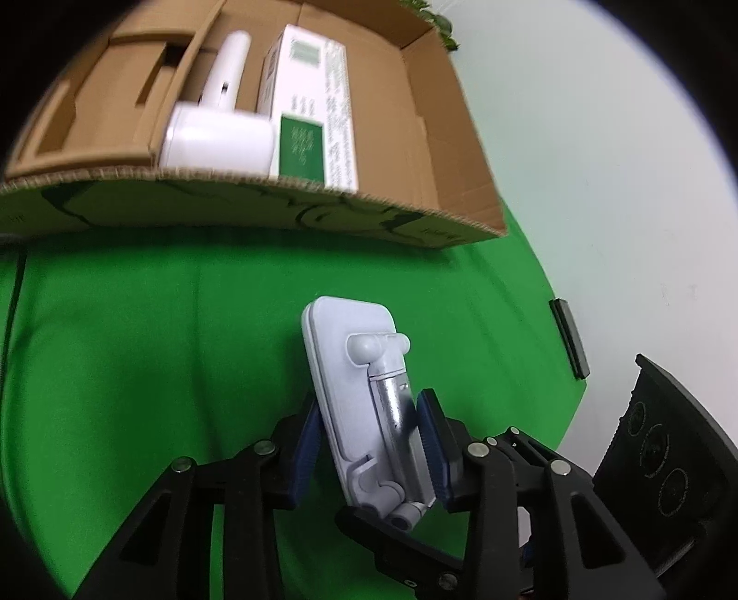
Would you say point column 556, row 517 lies more than 20 millimeters from where the camera is? Return a boolean.
True
Would you say point column 492, row 142 lies more than 1000 millimeters from where the camera is? Return a boolean.
False
Would you say point column 291, row 258 lies more than 70 millimeters from where the camera is? Return a boolean.
True
Would you say point column 324, row 254 lies more than 400 millimeters from where the camera is? Return a boolean.
False
Would you say point column 477, row 375 lies more than 560 millimeters from where the camera is? Return a boolean.
False
